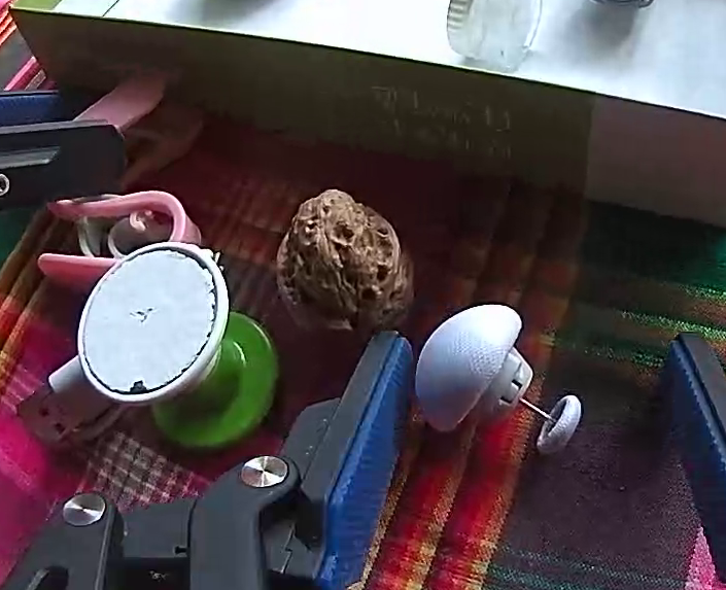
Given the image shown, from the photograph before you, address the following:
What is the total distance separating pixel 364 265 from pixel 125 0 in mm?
190

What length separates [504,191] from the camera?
0.485 ft

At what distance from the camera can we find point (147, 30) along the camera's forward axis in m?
0.16

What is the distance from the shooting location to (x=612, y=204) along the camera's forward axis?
139mm

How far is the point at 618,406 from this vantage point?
118 mm

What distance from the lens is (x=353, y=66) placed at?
0.448 ft

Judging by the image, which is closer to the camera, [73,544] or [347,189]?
[73,544]

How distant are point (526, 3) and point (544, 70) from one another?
21 millimetres

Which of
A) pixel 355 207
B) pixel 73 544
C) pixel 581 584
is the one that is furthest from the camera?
pixel 355 207

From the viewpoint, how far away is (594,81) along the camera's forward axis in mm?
158

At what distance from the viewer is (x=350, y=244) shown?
0.12 metres

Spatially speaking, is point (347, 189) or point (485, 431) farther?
point (347, 189)

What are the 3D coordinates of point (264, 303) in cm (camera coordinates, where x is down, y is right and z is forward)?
(0.2, -2.3, 14.9)

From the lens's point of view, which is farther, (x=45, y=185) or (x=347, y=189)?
(x=347, y=189)

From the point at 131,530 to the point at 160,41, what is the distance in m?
0.13

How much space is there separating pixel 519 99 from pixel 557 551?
3.59 inches

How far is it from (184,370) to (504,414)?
0.203 feet

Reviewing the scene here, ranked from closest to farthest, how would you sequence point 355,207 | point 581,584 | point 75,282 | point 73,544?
point 73,544
point 581,584
point 355,207
point 75,282

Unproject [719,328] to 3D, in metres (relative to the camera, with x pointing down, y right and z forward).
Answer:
(0.009, 0.075, 0.119)

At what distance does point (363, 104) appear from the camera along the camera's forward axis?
0.15 meters

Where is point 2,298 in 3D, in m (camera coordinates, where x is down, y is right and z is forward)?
(0.006, -0.111, 0.171)

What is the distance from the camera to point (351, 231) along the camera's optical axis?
0.12 m
